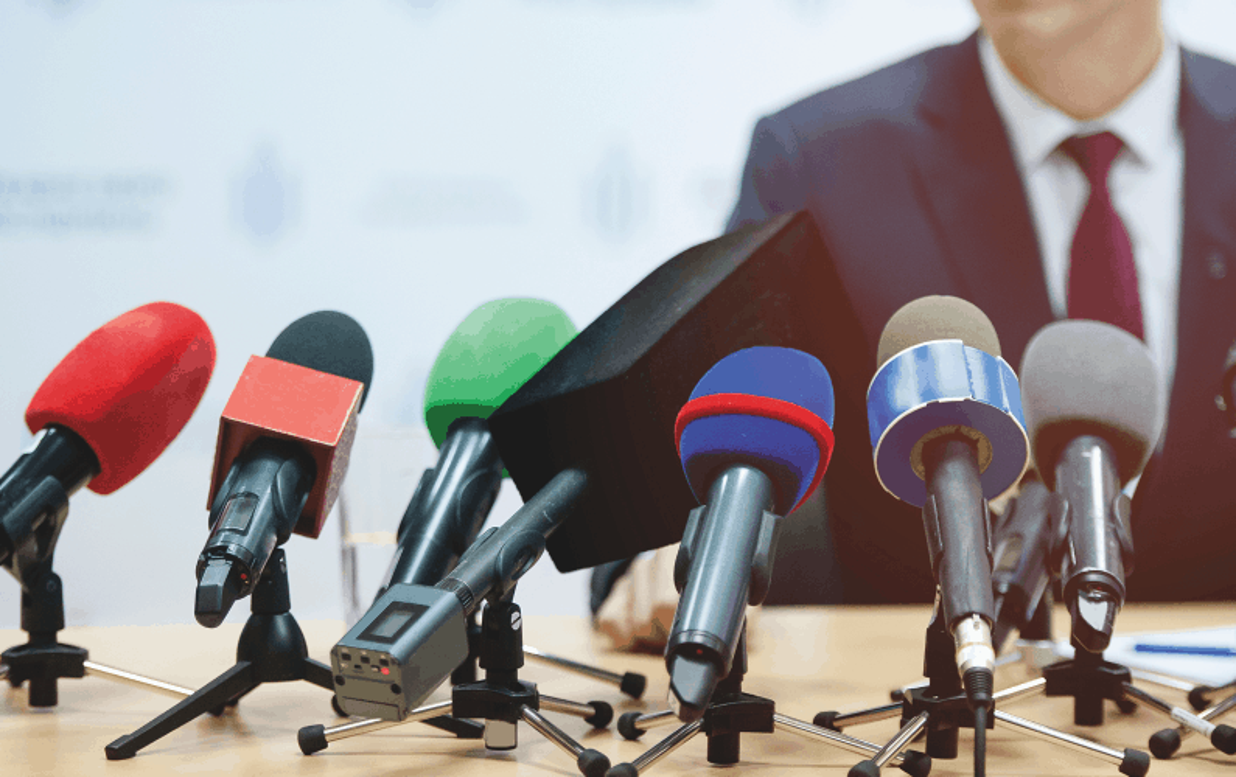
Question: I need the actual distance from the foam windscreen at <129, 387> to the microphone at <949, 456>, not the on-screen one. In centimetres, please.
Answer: 47.2cm

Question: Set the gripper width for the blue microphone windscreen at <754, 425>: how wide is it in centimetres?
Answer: 8.4cm

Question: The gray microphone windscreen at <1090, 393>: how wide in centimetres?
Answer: 8.5cm

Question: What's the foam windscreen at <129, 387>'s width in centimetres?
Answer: 7.9cm

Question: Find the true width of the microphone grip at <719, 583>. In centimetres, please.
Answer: 4.0cm

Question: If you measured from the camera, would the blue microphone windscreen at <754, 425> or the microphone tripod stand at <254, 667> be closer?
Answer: the blue microphone windscreen

